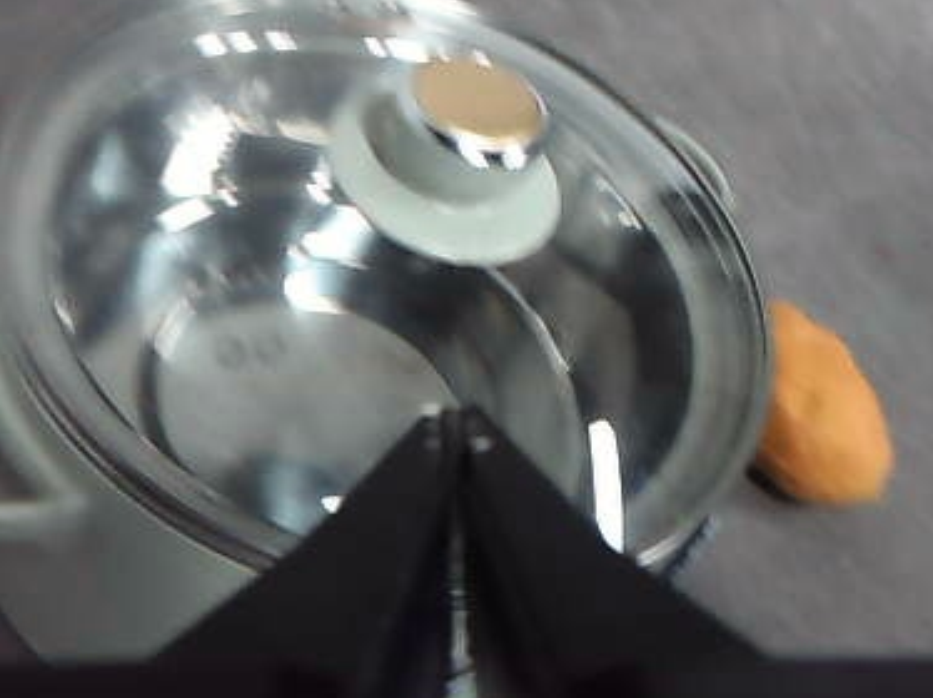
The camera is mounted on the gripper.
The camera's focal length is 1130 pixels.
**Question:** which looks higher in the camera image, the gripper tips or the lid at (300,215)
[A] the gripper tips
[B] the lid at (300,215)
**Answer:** [B]

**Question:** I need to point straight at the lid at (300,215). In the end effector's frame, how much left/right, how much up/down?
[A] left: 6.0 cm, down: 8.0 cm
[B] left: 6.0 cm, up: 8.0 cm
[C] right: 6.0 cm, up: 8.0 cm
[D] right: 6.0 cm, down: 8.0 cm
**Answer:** [A]

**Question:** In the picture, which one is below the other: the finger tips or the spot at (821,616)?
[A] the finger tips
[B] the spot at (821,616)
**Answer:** [B]

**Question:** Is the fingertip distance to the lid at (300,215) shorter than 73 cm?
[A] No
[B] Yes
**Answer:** [B]

